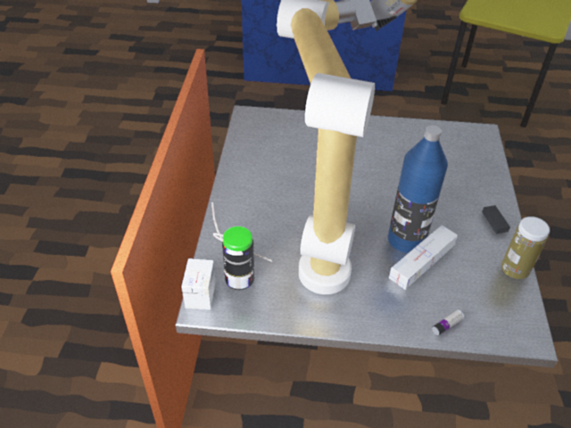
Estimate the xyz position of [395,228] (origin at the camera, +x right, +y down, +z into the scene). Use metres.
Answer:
(0.242, 0.032, 1.312)

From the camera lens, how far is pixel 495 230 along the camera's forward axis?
4.544 feet

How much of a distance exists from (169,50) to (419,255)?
231.4 centimetres

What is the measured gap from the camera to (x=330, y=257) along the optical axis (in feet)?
3.868

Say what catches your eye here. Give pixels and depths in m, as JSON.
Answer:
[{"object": "block", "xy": [495, 219], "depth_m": 1.392}, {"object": "box", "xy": [423, 257], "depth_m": 1.284}]

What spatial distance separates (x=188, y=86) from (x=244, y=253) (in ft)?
1.739

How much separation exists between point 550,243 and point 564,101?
1.011 meters

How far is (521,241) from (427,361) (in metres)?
0.794

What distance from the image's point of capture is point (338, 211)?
1099 mm

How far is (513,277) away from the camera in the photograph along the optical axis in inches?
50.63

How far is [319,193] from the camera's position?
1.078m

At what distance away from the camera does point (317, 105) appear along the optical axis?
0.918 meters

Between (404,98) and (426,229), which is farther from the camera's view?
(404,98)

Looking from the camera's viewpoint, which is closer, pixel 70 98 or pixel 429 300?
pixel 429 300

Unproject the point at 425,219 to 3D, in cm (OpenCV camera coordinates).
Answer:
(29.6, 1.2, 126.6)

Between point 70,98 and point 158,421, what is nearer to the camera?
point 158,421

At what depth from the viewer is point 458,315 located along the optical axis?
47.16 inches

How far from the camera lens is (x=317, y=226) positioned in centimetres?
114.7
